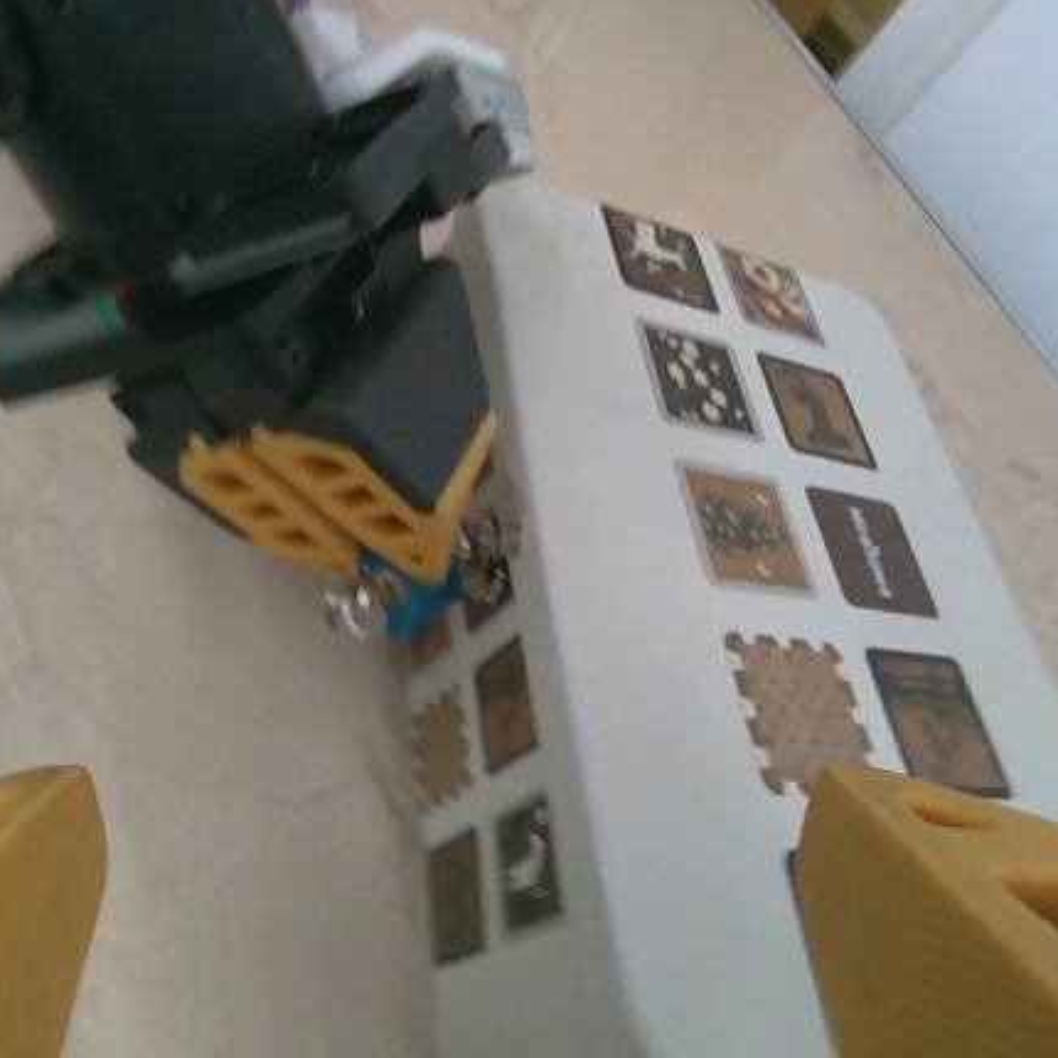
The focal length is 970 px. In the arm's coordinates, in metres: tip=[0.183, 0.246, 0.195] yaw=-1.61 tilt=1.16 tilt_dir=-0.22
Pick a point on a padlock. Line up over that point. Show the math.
Padlock: at (421, 596)
Going straight down, the gripper lands at: (156, 1038)
Gap right in the picture ≈ 0.032 m
Gap up in the picture ≈ 0.082 m
Picture right, in the arm's axes = (cos(yaw), sin(yaw)) = (cos(-1.61), sin(-1.61)) = (-0.039, -0.999)
Picture up, in the arm's axes = (-sin(yaw), cos(yaw)) = (0.999, -0.039)
Move = gap right * picture right + gap up * picture up = 0.032 * (-0.039, -0.999) + 0.082 * (0.999, -0.039) = (0.081, -0.035) m
Target = tip + move = (0.183, 0.246) + (0.081, -0.035) = (0.264, 0.211) m
Distance to move = sqrt(0.081^2 + (-0.035)^2) = 0.088 m
Lined up before moving (within 0.02 m)? 0.088 >= 0.02, so no
